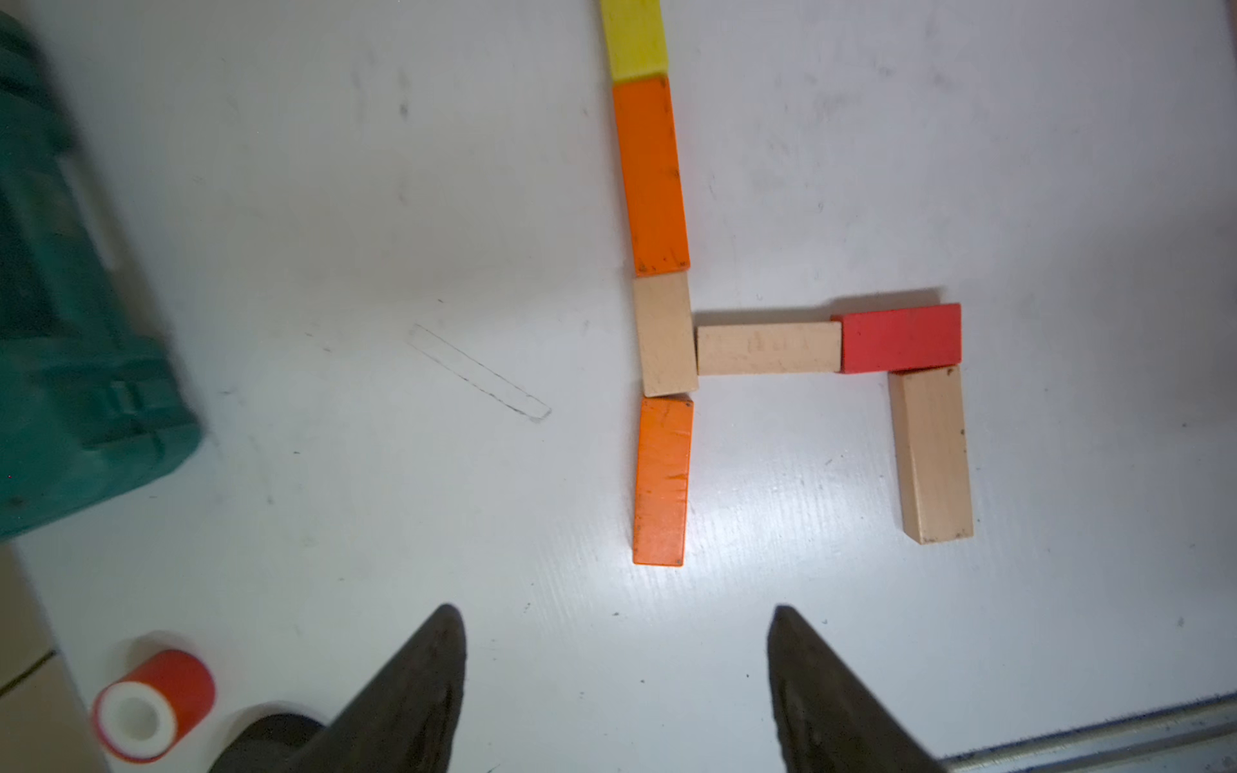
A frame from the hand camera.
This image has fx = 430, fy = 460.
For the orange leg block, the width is 2.8 centimeters.
